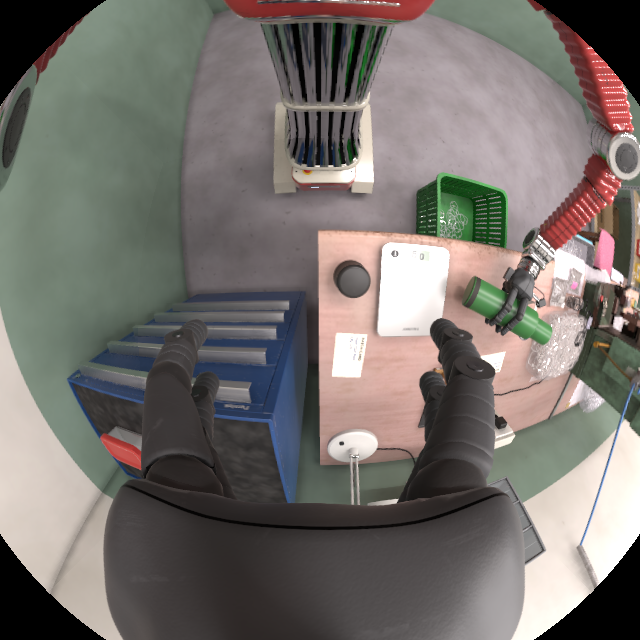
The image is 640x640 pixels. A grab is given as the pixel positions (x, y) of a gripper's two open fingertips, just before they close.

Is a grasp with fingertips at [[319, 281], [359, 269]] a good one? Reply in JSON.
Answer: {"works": false, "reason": "finger_hits_object"}

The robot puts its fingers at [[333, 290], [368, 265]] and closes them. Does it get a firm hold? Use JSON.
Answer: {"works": true}

